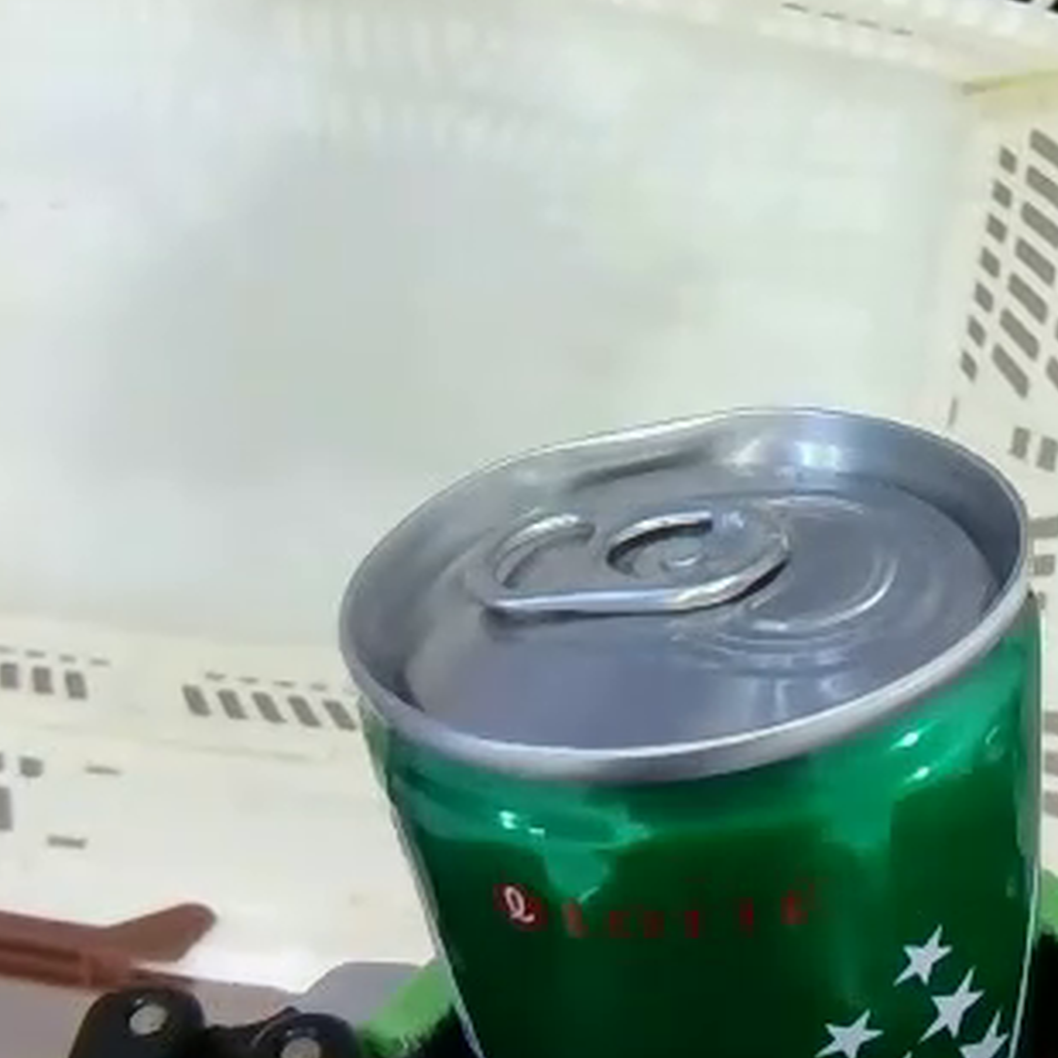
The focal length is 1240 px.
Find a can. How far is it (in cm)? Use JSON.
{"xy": [696, 676], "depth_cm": 9.0}
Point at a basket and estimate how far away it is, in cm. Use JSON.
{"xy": [159, 135], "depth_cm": 37.9}
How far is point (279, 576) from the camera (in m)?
0.415
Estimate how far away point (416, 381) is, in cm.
41.2
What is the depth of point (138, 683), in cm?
36.8
